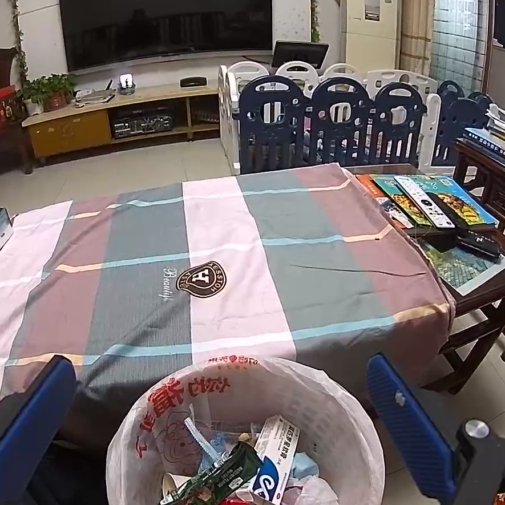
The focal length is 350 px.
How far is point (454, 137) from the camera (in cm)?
181.8
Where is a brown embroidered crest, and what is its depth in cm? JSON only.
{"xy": [201, 281], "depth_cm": 53.8}
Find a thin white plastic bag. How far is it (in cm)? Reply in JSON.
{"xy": [235, 392], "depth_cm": 42.7}
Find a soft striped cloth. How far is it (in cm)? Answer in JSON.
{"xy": [290, 263], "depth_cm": 57.3}
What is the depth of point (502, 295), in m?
0.499
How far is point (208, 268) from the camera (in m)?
0.566
